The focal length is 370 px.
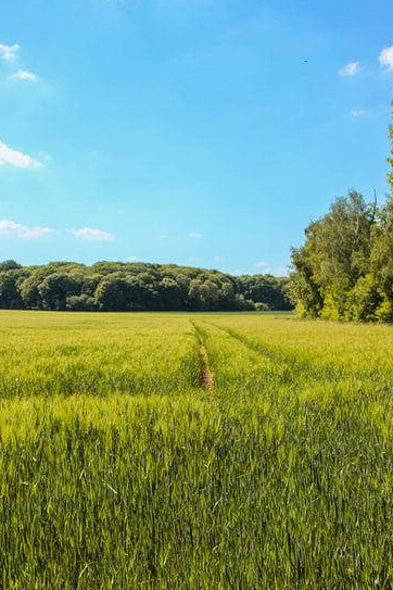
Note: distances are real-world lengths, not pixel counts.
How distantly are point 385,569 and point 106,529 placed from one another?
1.72 metres

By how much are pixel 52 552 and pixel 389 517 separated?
7.40ft

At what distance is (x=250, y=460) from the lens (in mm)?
3432

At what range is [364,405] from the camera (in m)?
6.04

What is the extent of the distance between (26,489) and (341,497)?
2.41 metres

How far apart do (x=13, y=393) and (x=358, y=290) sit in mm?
48040

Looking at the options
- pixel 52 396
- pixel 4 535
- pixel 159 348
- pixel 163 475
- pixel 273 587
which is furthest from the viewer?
pixel 159 348

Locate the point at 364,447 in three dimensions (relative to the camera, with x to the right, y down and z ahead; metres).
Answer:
(1.81, 1.65, 3.94)

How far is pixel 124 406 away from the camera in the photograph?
533 centimetres

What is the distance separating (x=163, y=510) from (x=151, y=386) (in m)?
6.96

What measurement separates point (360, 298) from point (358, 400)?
4622cm

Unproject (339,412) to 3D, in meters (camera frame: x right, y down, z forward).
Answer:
(2.19, 1.81, 5.60)

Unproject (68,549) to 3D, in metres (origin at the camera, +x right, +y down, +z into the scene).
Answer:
(-0.84, 1.68, 2.38)

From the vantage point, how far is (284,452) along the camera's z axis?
12.3 ft

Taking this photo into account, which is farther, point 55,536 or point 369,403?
point 369,403

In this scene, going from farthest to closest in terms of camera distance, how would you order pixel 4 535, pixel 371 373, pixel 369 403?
pixel 371 373, pixel 369 403, pixel 4 535

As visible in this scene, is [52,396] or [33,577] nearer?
[33,577]

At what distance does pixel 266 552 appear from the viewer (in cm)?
207

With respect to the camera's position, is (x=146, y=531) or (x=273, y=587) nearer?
(x=273, y=587)

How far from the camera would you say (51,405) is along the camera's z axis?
551 cm

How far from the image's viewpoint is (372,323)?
46890 millimetres

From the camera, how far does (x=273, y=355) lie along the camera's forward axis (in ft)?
54.5

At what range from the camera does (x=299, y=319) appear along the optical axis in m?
66.3
